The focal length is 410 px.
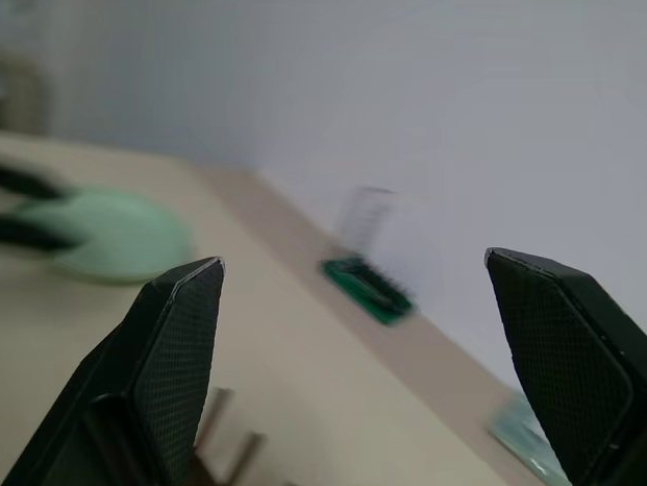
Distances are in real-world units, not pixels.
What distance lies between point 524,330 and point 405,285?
65.2cm

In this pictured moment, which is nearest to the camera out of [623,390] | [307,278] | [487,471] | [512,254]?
[623,390]

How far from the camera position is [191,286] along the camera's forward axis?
80 mm

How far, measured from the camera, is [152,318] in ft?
0.223

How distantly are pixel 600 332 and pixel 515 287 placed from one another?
0.98 inches

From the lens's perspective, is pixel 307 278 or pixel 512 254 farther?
pixel 307 278

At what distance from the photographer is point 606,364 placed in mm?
62

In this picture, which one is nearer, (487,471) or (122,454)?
(122,454)

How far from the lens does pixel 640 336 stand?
0.063m

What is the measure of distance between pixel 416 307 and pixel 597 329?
26.21 inches

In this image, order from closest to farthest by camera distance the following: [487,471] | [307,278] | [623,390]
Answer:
[623,390] → [487,471] → [307,278]

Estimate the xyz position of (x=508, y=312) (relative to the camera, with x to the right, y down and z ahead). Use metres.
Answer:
(0.041, 0.015, 0.092)

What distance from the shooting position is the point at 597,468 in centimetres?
6.5

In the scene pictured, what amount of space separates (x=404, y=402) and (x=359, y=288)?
21.2 centimetres

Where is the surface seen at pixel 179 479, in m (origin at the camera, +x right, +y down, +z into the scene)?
(-0.026, 0.042, 0.073)

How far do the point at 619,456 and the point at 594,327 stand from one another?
0.019 metres

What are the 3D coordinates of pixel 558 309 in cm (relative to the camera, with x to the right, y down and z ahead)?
(4.2, 1.2, 7.3)

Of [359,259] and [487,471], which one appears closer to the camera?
[487,471]

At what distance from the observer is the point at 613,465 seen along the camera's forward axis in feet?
0.203

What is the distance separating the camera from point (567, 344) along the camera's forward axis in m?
0.071

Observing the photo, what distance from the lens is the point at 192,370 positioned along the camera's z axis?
7.9 cm

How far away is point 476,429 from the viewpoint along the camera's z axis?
1.593 feet

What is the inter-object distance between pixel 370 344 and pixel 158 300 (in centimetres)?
49.7
